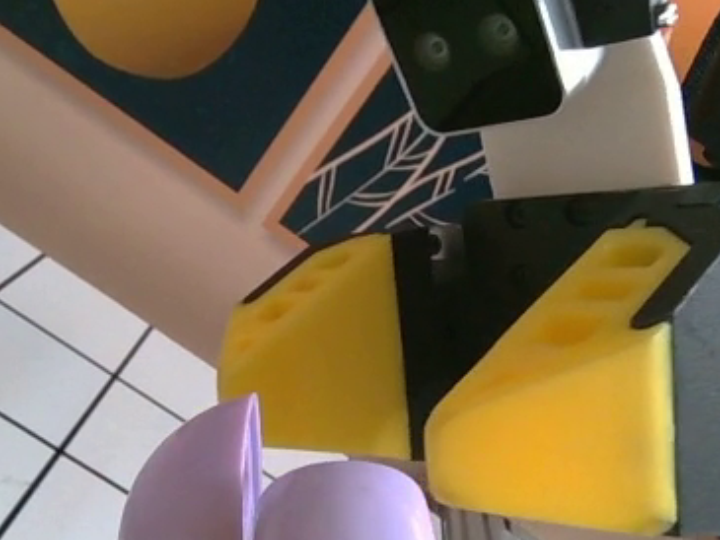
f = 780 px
The scene depth at point (241, 105) is 0.649 m.
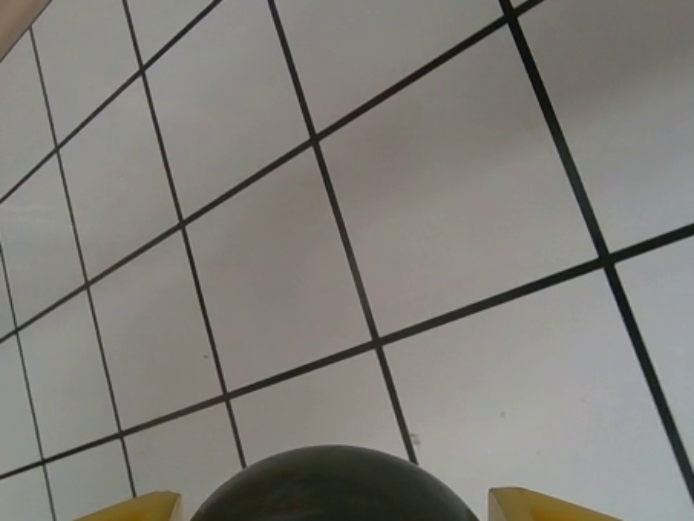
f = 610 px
The scene depth at point (471, 28) is 0.248 m.
